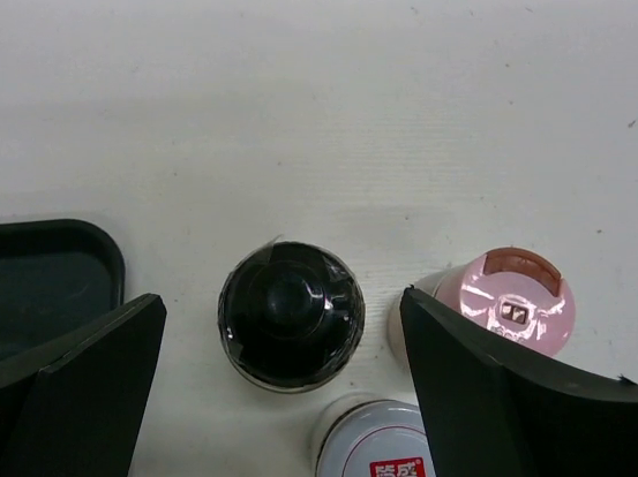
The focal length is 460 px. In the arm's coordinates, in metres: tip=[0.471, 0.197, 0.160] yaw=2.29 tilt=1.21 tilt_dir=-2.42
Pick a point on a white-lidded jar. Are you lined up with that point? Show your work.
White-lidded jar: at (372, 461)
Spot straight below the gripper: (281, 302)
Offset right in the image: about 0.033 m
Offset up in the image: about -0.052 m
Image right, in the arm's axes = (cos(yaw), sin(yaw)) = (cos(2.29), sin(2.29)) = (-0.659, 0.752)
Image up, in the arm's axes = (-sin(yaw), cos(yaw)) = (-0.752, -0.659)
Move = offset right * image right + offset up * image up = 0.033 * (-0.659, 0.752) + (-0.052) * (-0.752, -0.659) = (0.017, 0.059) m
New position = tip + move = (0.471, 0.197) + (0.017, 0.059) = (0.488, 0.256) m
Length of the move = sqrt(0.017^2 + 0.059^2) = 0.061 m
Lined up (within 0.02 m)? 0.061 >= 0.02, so no
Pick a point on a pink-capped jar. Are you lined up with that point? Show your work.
Pink-capped jar: at (508, 290)
Spot straight below the gripper: (281, 302)
Offset right in the image: about 0.089 m
Offset up in the image: about 0.009 m
Image right, in the arm's axes = (cos(yaw), sin(yaw)) = (cos(2.29), sin(2.29)) = (-0.659, 0.752)
Image up, in the arm's axes = (-sin(yaw), cos(yaw)) = (-0.752, -0.659)
Move = offset right * image right + offset up * image up = 0.089 * (-0.659, 0.752) + 0.009 * (-0.752, -0.659) = (-0.065, 0.061) m
New position = tip + move = (0.471, 0.197) + (-0.065, 0.061) = (0.406, 0.258) m
Length of the move = sqrt((-0.065)^2 + 0.061^2) = 0.089 m
Lined up (within 0.02 m)? 0.089 >= 0.02, so no
